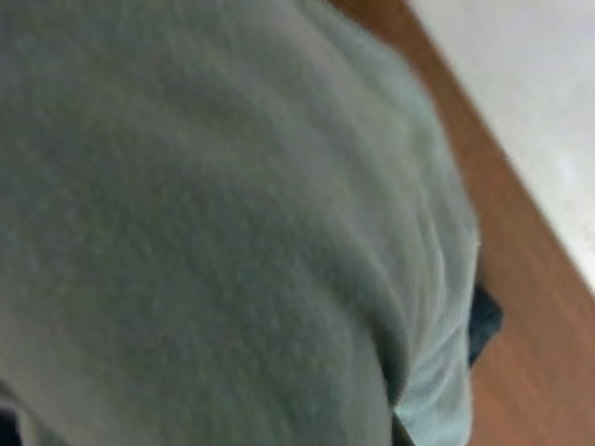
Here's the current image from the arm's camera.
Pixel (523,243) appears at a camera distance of 30.7 centimeters.
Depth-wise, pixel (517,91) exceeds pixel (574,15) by 5.8 centimeters.
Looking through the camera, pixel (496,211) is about 30.0 centimeters away.
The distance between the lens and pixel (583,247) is 30.4 centimeters.
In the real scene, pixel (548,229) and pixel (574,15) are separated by 15.8 centimeters, point to point.
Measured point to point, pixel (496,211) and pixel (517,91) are 8.1 centimeters apart.
